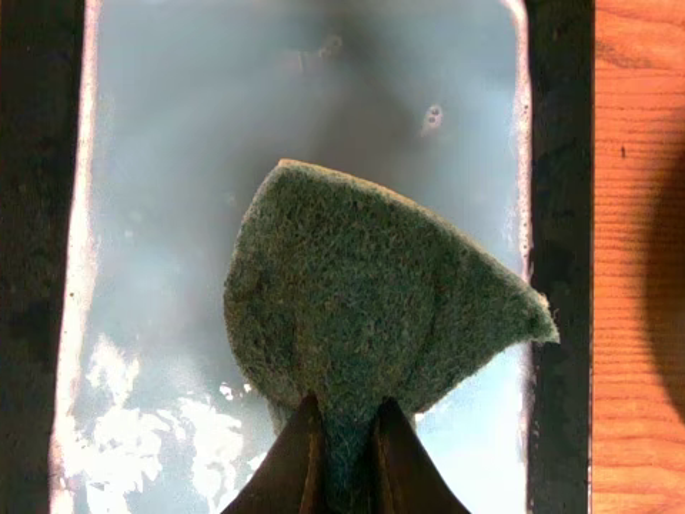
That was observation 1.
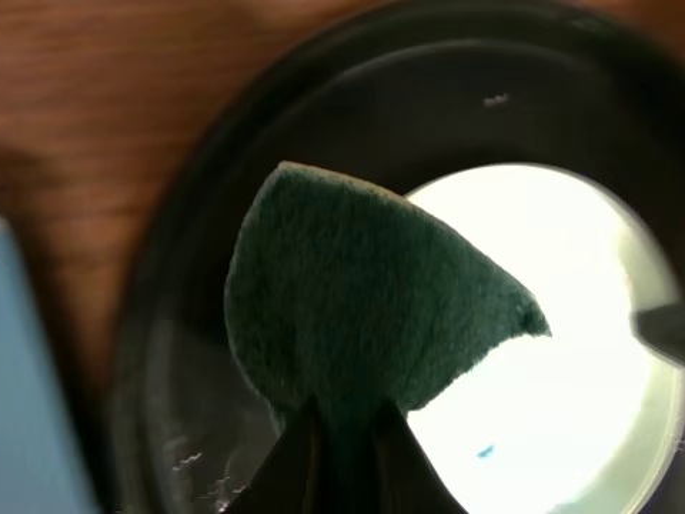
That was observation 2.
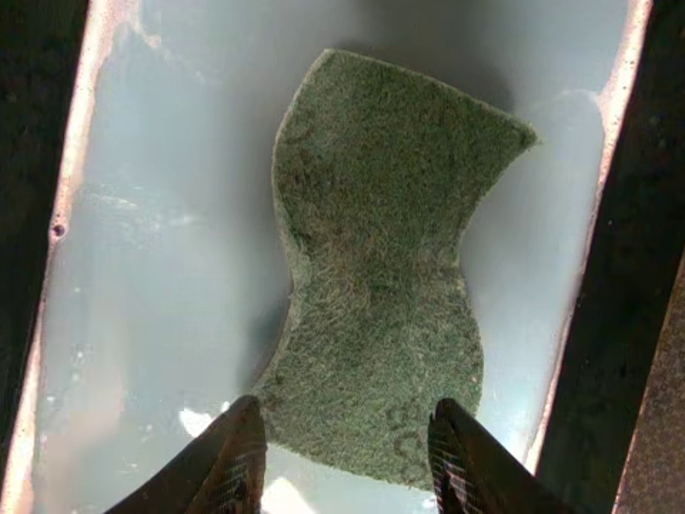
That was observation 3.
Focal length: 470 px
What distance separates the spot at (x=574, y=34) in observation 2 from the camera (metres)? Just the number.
0.220
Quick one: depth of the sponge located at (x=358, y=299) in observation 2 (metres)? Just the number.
0.100
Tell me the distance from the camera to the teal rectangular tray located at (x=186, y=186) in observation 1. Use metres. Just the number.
0.177
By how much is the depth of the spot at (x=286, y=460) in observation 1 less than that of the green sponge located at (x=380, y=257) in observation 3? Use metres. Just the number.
0.066
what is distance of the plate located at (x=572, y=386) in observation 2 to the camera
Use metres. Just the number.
0.232
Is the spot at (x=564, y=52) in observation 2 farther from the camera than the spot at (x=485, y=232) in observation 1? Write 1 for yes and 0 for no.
1
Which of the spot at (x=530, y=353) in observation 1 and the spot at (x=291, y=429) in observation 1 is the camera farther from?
spot at (x=530, y=353) in observation 1
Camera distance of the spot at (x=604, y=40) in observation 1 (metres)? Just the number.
0.190
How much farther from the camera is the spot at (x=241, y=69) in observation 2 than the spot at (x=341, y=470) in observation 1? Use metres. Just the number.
0.120
